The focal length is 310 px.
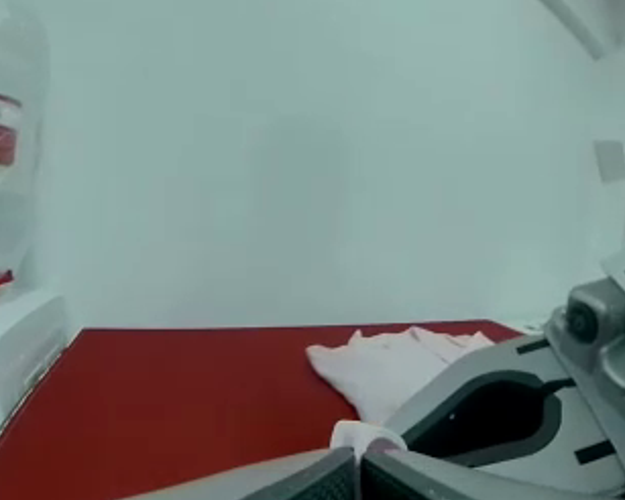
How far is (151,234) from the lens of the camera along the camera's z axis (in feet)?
1.991

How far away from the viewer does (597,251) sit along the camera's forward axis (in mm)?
1152

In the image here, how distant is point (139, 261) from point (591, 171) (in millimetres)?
1814

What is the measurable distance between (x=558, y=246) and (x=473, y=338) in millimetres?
850

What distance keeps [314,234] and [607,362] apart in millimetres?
658

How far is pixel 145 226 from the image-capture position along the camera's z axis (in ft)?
1.976

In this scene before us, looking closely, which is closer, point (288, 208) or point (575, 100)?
point (288, 208)

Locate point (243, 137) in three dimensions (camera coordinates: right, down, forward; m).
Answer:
(-0.148, -0.241, 0.652)

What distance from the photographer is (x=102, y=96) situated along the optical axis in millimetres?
550

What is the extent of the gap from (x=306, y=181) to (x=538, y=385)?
650mm

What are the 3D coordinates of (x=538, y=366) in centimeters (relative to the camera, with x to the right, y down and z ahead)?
(10.3, 5.1, 11.1)

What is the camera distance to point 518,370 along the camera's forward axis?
0.376 feet

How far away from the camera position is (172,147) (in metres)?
0.606

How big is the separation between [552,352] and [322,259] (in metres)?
0.628

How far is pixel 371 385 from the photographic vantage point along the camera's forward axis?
42.8cm

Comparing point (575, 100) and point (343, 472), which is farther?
point (575, 100)

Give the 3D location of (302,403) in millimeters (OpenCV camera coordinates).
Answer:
(-18, 212, 393)

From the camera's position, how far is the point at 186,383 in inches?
16.43

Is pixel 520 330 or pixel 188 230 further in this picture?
pixel 520 330

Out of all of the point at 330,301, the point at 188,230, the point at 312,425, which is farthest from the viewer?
the point at 330,301

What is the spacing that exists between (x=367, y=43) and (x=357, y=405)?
2.680 feet

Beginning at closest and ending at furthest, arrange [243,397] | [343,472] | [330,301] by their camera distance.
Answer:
[343,472] → [243,397] → [330,301]

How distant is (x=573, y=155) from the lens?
3.521 feet
